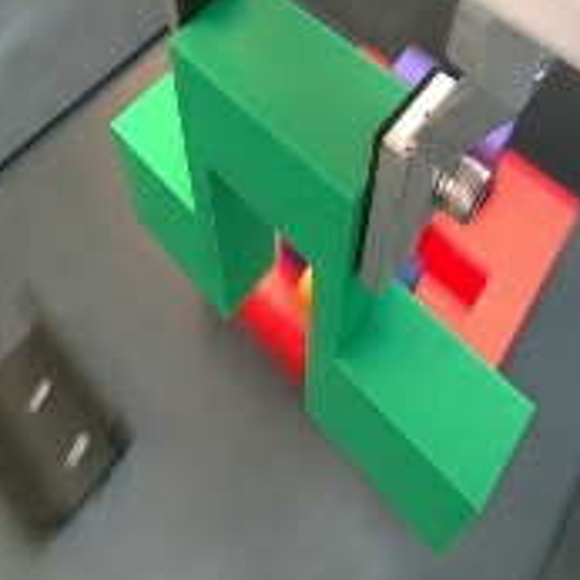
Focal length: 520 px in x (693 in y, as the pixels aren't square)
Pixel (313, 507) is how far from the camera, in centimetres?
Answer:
39.4 centimetres from the camera.
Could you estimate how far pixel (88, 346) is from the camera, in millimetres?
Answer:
It's roughly 438 millimetres from the lens.
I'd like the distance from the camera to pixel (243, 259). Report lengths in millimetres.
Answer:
It's about 201 millimetres away.
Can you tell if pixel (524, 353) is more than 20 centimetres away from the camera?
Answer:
yes
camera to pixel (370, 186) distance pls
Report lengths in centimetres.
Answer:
Roughly 11.6 centimetres.
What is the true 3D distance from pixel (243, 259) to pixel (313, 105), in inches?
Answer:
My estimate is 3.3 inches.
